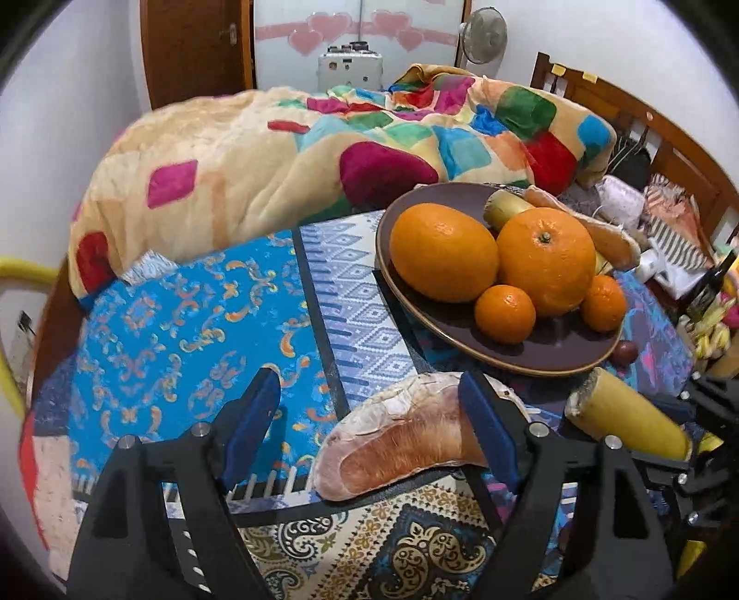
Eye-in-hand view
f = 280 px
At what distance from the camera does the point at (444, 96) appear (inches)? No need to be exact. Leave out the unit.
27
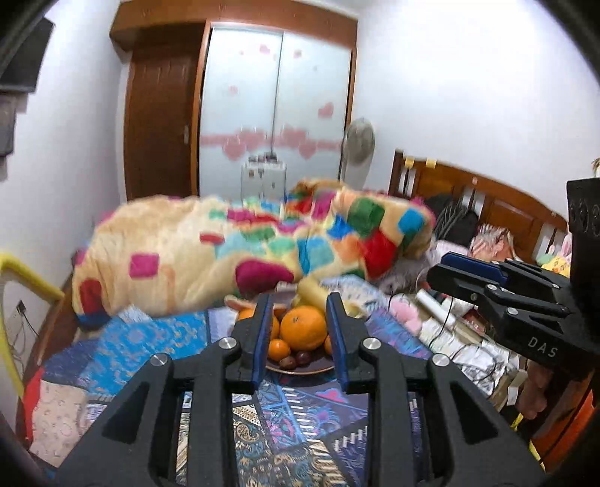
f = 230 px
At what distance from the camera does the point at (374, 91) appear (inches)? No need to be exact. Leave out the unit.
69
